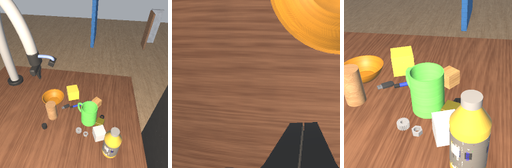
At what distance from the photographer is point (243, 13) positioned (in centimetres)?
24.5

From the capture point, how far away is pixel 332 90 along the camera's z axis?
0.842 ft

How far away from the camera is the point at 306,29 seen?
209 millimetres

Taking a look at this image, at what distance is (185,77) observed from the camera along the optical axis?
297 mm

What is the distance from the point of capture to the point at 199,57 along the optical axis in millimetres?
280

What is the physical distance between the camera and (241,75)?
0.907 ft

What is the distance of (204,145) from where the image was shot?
34.1 cm

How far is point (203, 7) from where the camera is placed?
25.3 cm
